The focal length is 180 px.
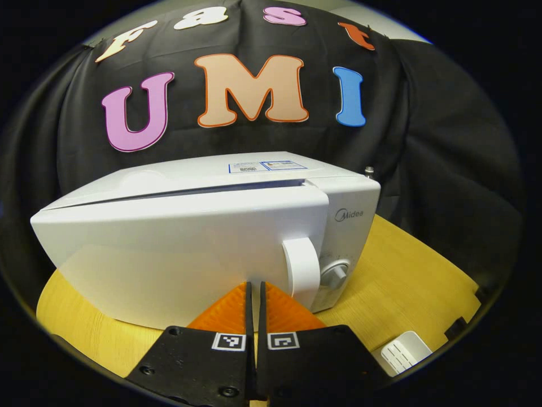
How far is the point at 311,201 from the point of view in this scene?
11.9 centimetres

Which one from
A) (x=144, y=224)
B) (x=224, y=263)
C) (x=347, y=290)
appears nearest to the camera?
(x=144, y=224)

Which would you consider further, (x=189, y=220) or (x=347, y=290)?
(x=347, y=290)

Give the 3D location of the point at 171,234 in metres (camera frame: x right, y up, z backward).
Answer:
(-0.065, -0.023, -0.104)

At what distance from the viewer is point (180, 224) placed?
0.10m

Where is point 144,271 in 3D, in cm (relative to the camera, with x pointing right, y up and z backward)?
(-10.3, -6.4, -11.2)

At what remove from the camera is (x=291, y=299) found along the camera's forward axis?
10.9 centimetres

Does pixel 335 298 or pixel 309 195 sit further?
pixel 335 298

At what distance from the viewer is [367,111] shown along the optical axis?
558 mm

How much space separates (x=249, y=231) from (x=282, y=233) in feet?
0.07

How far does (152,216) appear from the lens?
0.10m

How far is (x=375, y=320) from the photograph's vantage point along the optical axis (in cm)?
20.6

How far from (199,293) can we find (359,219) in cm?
16.4

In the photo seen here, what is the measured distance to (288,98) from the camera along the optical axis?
1.604ft

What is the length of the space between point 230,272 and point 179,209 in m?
0.07

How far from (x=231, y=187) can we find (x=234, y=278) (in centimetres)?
8.3

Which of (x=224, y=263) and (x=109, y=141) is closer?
(x=224, y=263)

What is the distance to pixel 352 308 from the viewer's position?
244mm

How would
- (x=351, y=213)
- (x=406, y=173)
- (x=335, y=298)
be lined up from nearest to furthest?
(x=351, y=213) < (x=335, y=298) < (x=406, y=173)

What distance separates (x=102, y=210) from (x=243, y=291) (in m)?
0.13

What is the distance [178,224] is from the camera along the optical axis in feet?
0.34

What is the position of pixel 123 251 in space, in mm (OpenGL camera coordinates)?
(-114, -42, -101)
